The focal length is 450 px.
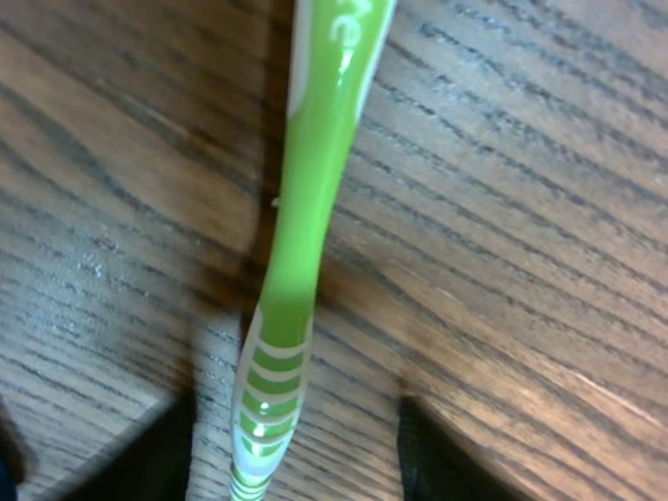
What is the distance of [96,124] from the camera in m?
0.069

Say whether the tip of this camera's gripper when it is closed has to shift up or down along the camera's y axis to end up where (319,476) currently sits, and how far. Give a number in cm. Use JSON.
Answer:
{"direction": "down", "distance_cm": 2.0}

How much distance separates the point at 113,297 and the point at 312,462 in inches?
2.33

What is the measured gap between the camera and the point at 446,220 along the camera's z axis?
0.084 m

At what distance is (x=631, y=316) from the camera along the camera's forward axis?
0.098m

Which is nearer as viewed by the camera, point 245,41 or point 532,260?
point 245,41

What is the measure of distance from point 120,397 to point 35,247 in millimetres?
36

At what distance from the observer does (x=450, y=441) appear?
0.071 meters

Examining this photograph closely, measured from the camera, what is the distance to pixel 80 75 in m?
0.066

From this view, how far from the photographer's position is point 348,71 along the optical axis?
0.199ft

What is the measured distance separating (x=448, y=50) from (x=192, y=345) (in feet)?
0.229

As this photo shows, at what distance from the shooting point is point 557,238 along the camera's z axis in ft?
0.290

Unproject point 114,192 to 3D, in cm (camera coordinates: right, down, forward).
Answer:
(-3.7, -1.0, 7.4)

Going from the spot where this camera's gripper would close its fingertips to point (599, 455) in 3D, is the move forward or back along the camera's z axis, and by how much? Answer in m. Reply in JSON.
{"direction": "forward", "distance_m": 0.020}

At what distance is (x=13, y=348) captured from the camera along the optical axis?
8.3 cm

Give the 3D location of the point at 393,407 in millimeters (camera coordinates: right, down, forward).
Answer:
(13, 35, 101)

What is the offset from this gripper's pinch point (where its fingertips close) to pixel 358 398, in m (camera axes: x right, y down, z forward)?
(0.014, -0.002, 0.004)

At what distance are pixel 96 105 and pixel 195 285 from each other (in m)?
0.035

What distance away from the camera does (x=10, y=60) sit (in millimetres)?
64

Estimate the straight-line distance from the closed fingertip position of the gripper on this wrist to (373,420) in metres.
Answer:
0.019

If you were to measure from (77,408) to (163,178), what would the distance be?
5.4cm

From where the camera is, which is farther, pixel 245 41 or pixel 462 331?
pixel 462 331

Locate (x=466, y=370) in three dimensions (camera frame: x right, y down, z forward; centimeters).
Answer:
(2.8, 2.6, 9.9)
